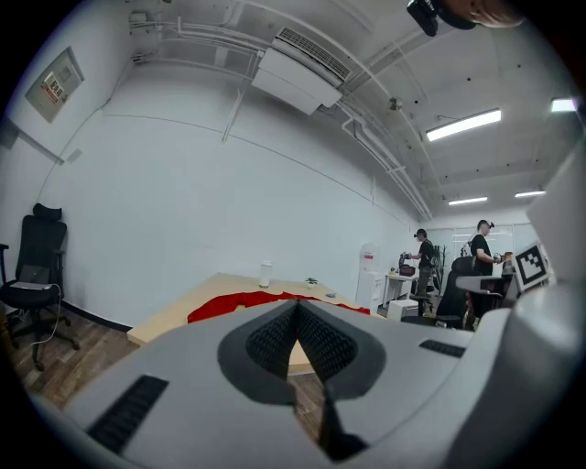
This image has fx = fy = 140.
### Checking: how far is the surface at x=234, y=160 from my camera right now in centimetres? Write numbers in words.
one hundred twenty-three centimetres

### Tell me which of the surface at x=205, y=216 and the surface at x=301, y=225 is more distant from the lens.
the surface at x=301, y=225

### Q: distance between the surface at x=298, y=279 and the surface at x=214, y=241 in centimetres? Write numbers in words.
ninety-eight centimetres

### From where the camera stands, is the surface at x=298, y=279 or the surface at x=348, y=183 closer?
the surface at x=298, y=279

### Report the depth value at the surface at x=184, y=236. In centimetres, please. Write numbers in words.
ninety-nine centimetres

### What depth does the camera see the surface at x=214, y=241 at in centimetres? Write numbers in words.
one hundred thirteen centimetres

